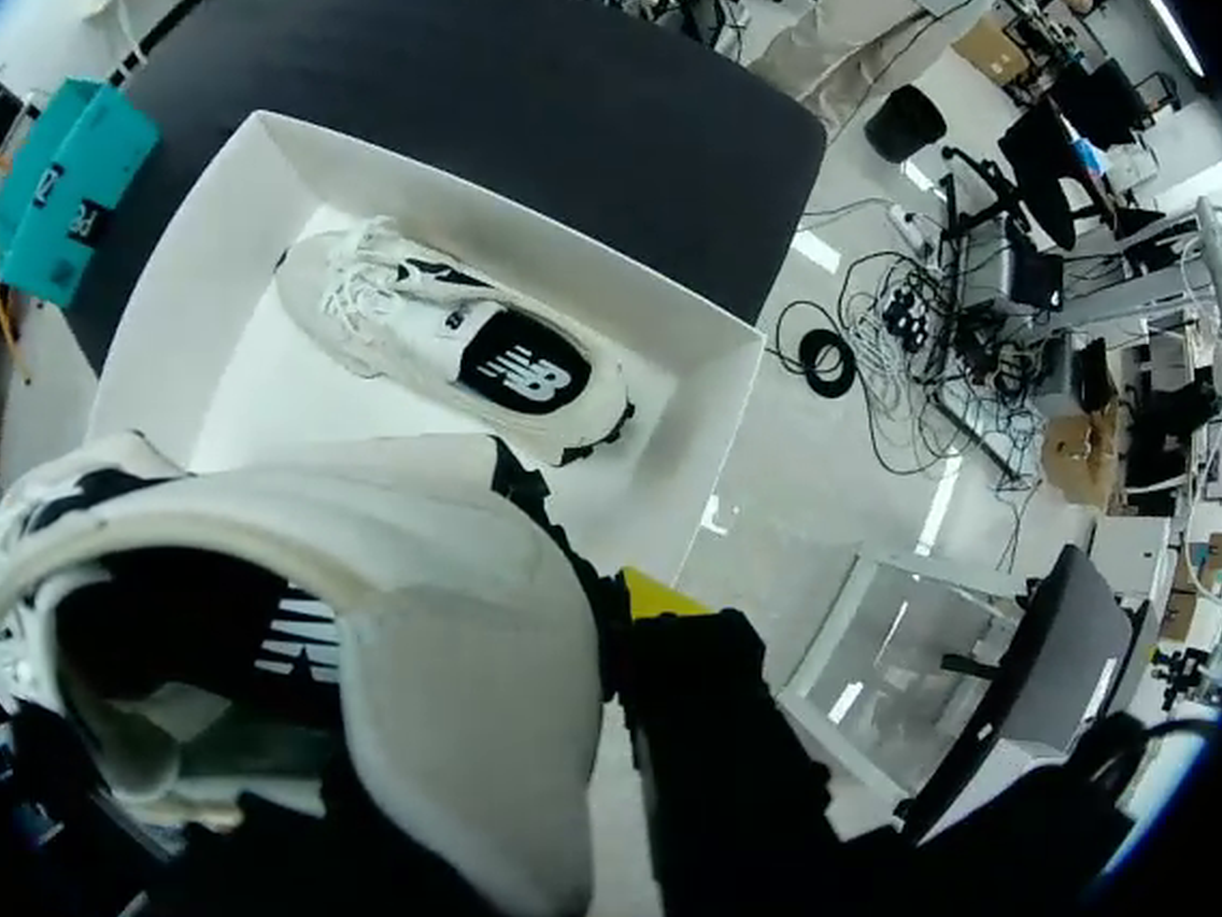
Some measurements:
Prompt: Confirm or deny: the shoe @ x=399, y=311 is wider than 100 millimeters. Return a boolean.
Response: False

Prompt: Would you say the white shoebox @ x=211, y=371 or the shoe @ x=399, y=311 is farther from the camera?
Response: The white shoebox

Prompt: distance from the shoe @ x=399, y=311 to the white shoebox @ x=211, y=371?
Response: 22.3 centimeters

